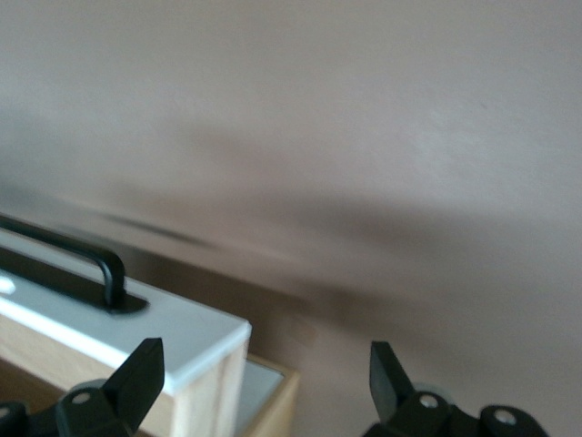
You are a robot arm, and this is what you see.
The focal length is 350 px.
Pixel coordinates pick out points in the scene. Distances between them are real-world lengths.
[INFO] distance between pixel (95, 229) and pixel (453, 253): 413 millimetres
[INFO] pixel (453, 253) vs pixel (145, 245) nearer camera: pixel (453, 253)
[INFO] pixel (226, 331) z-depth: 227 millimetres
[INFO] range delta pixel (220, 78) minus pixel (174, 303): 110 millimetres
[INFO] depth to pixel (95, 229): 443 millimetres
